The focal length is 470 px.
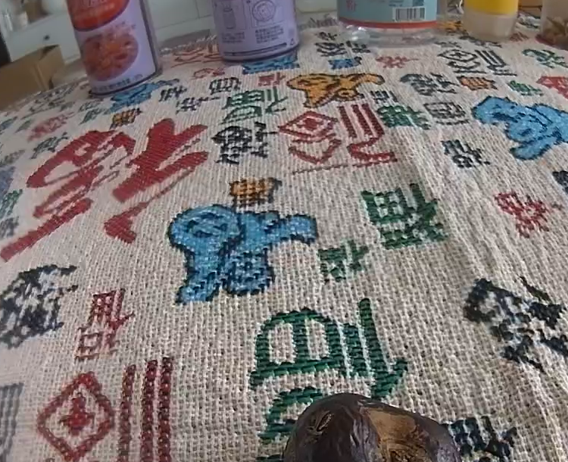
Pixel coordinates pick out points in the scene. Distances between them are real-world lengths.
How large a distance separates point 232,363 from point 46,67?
8.841 ft

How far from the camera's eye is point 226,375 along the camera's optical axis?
13.3 centimetres

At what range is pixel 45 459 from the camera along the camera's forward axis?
121 mm

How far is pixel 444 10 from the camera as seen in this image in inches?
13.11

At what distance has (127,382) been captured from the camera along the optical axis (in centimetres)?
13.8

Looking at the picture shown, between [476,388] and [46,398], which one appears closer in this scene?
[476,388]

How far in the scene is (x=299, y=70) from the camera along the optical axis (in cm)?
31.6

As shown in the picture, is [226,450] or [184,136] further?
[184,136]

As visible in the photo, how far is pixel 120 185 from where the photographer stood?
0.762ft

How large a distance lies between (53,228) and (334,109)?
160 mm

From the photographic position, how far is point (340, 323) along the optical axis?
0.466ft

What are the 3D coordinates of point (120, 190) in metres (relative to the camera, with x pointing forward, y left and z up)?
(0.229, 0.083, 0.023)

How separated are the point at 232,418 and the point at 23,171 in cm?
24.7

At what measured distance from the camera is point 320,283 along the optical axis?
156 millimetres

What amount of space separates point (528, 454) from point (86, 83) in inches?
17.75

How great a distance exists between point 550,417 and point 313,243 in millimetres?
102

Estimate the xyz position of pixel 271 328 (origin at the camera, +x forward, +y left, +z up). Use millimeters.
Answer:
(145, 4, -30)

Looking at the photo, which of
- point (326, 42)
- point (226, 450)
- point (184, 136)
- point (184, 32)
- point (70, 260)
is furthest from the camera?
point (184, 32)

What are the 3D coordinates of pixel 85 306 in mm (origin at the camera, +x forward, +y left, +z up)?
(170, 78, -25)

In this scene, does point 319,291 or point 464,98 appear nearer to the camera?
point 319,291

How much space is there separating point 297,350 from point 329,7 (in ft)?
8.51

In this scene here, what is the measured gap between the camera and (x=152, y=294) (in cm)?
16.7

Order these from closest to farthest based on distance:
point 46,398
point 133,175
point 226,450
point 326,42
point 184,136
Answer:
point 226,450 → point 46,398 → point 133,175 → point 184,136 → point 326,42
